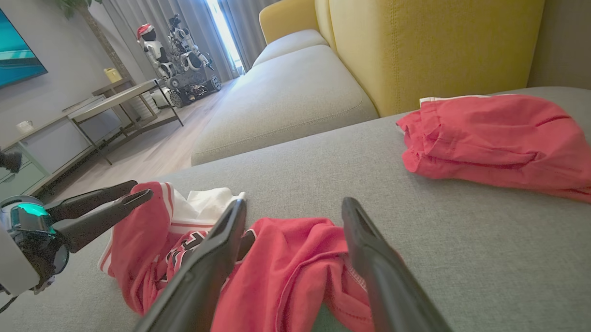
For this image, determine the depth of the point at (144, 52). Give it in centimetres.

344.0 centimetres.

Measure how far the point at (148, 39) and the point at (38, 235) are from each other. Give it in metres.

3.932 metres.

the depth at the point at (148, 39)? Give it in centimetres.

323.5 centimetres.

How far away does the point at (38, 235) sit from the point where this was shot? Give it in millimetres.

179 millimetres.

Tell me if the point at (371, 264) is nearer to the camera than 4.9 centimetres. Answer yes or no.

No.

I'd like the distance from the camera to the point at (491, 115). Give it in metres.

0.262 metres.

